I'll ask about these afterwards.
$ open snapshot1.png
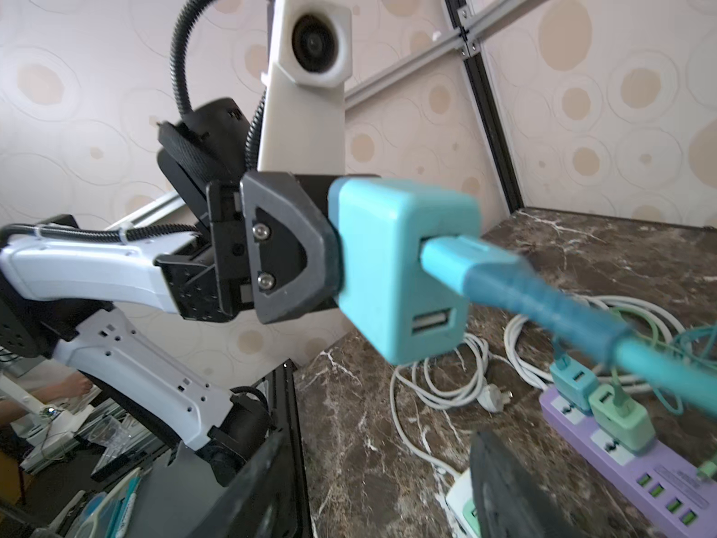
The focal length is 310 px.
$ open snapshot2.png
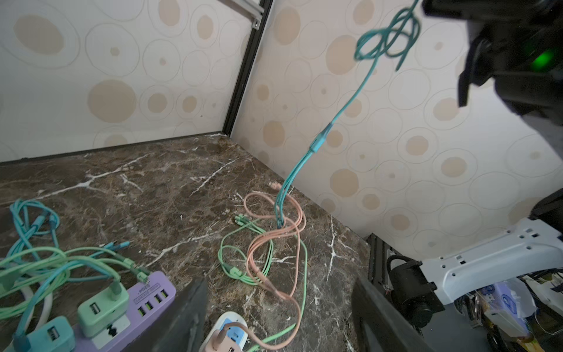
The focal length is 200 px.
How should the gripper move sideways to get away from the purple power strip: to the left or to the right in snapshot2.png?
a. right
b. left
a
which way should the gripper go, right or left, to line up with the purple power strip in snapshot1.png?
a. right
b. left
a
